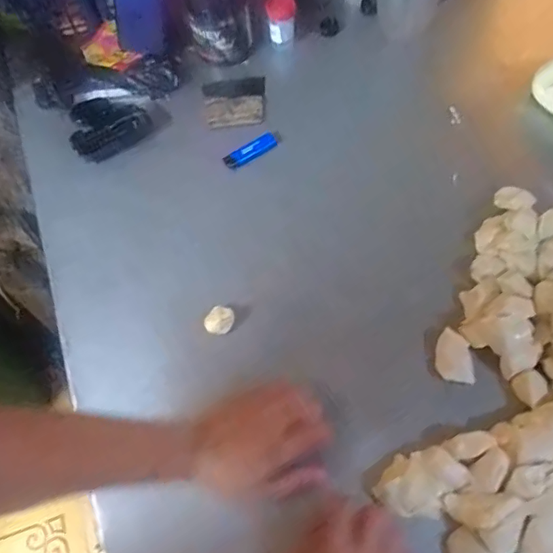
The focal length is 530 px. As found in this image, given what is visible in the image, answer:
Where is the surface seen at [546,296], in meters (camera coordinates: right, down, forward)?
(0.294, 0.022, 0.573)

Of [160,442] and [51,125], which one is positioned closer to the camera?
[160,442]

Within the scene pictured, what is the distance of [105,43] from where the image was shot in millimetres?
848

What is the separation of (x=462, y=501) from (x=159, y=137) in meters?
0.589

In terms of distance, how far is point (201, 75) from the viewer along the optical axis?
31.64 inches

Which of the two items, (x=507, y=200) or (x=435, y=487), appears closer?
(x=435, y=487)

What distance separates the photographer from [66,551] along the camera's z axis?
1281mm

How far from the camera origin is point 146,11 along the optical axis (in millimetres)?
815

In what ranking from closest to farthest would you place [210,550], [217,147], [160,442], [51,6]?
1. [160,442]
2. [210,550]
3. [217,147]
4. [51,6]

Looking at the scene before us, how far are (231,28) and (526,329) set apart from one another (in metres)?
0.573

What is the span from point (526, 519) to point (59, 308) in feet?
1.765

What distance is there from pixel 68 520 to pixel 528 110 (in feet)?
4.382

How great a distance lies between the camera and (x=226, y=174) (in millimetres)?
714

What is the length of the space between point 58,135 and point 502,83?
645 mm

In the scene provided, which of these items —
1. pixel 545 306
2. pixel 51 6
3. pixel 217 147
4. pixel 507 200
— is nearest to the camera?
pixel 545 306

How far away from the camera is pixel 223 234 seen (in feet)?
2.275

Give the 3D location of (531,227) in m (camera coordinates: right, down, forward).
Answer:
(0.292, -0.056, 0.602)

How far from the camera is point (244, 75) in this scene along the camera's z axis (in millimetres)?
792

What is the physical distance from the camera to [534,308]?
57.5cm

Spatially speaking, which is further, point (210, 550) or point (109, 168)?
point (109, 168)

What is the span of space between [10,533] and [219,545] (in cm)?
105.1

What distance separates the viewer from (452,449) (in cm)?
51.1

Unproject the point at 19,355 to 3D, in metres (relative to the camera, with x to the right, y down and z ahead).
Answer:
(-0.552, 0.170, 1.130)
